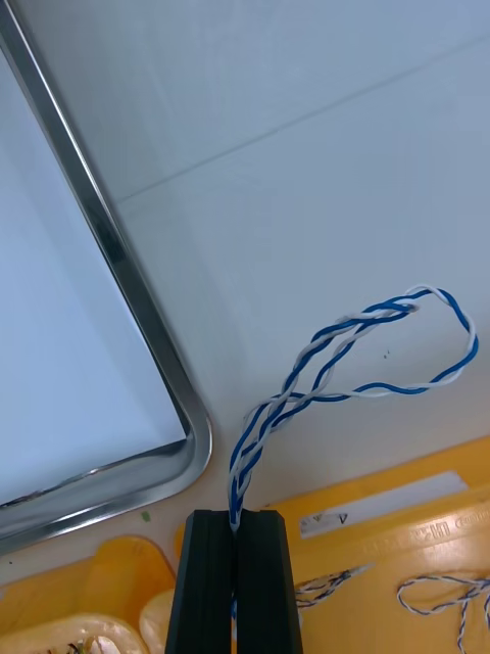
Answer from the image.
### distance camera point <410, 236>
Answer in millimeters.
about 222 mm

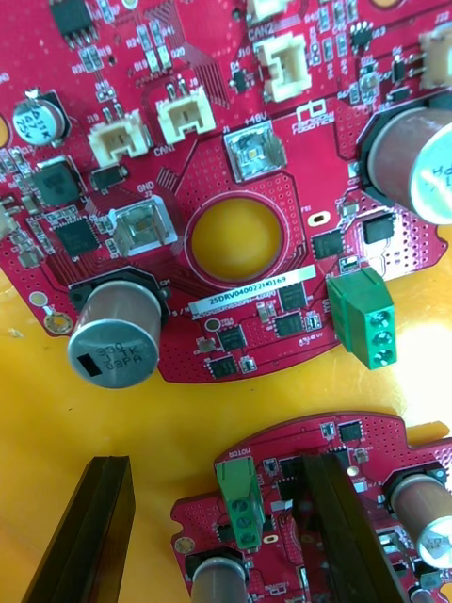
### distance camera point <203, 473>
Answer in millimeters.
about 107 mm

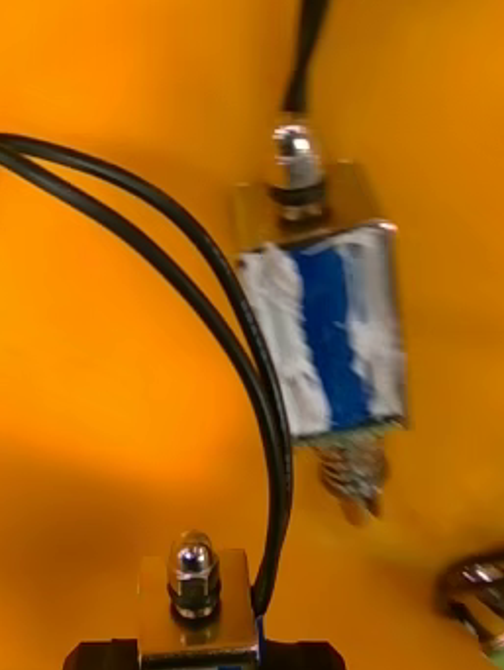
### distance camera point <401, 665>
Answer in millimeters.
about 140 mm

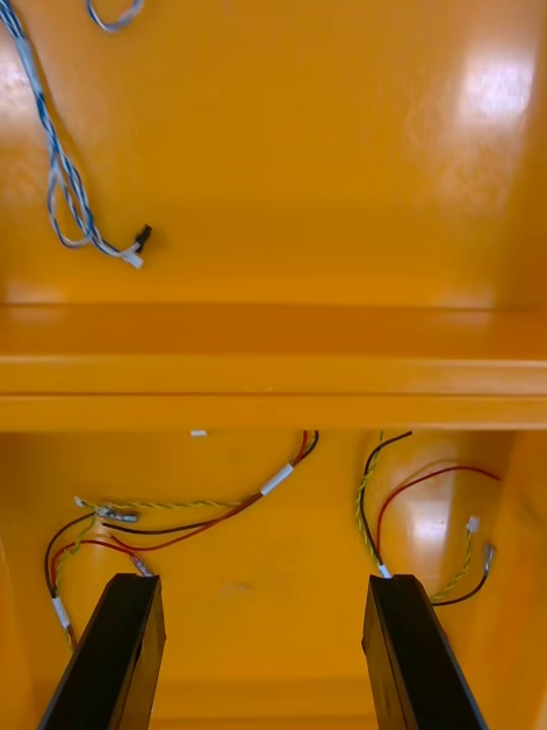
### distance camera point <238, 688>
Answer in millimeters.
about 320 mm

